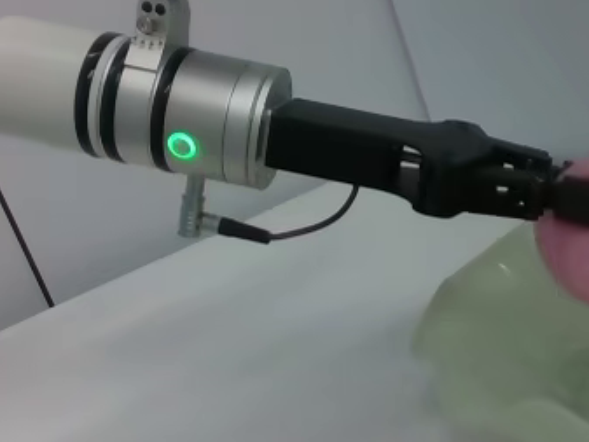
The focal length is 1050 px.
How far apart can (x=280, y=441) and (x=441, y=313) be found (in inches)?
4.80

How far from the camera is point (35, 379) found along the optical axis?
749 mm

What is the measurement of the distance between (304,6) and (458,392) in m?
0.532

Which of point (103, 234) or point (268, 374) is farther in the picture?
point (103, 234)

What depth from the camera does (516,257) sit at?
53.8 centimetres

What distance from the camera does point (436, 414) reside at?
1.751ft

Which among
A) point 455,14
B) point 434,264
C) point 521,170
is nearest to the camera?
point 521,170

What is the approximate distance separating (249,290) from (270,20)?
259 mm

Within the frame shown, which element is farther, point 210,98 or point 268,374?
point 268,374

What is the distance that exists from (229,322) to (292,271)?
0.239ft

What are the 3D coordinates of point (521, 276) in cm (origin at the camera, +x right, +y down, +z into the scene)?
(11.6, 2.9, 53.5)

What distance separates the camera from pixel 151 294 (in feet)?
2.736

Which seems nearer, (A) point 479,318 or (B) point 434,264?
(A) point 479,318

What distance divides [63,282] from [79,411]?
244 millimetres

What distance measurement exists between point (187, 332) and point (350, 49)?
32.5 centimetres

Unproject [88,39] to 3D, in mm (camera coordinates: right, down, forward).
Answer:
(-87, -77, 461)

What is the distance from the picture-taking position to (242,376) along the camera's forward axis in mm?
648

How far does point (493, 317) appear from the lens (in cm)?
51.7

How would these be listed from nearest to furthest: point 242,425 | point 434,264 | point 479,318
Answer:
point 479,318, point 242,425, point 434,264

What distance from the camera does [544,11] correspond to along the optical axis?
2.449 ft

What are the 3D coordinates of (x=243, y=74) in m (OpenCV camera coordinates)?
(-0.021, -0.062, 0.452)

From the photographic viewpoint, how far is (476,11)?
2.697ft

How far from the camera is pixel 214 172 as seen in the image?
0.459 meters
